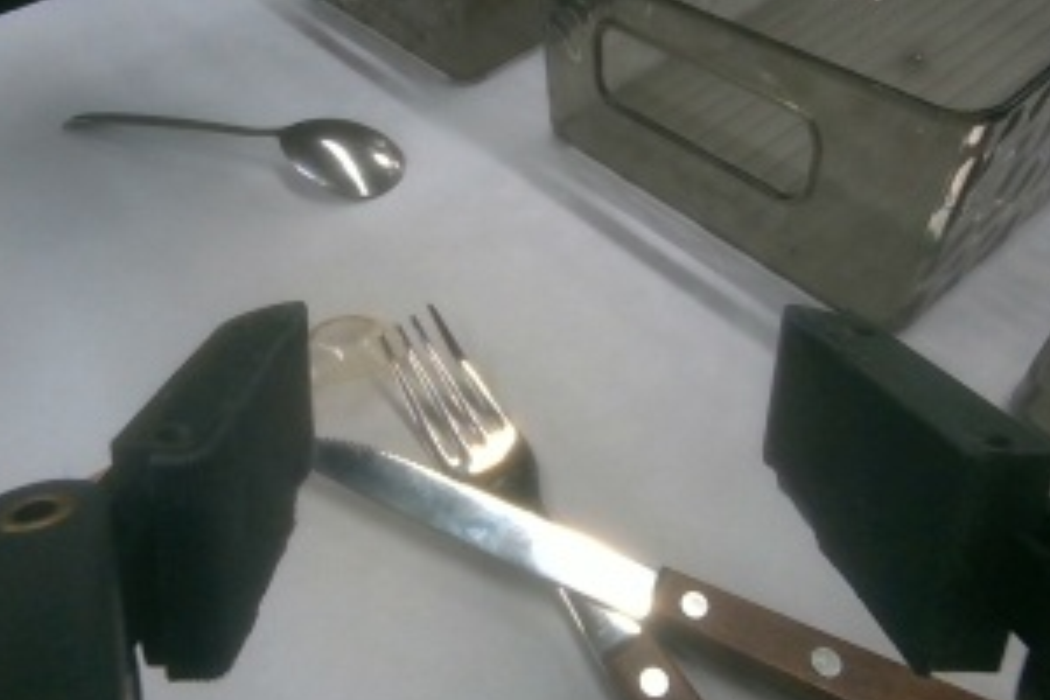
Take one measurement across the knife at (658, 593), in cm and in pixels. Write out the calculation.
Real size ≈ 1.3 cm
Edges: (646, 624), (669, 569)
Size in the image = sqrt((669 - 646)^2 + (624 - 569)^2) = 60 px
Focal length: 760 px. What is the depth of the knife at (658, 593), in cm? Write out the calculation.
Depth = focal length * real size / size in the image = 760 * 1.3 / 60 = 16.5 cm
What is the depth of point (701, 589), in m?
0.167
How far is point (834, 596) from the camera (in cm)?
17.4
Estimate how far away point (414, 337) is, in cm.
24.3
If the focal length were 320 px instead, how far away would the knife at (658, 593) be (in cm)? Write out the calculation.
Depth = focal length * real size / size in the image = 320 * 1.3 / 60 = 6.9 cm
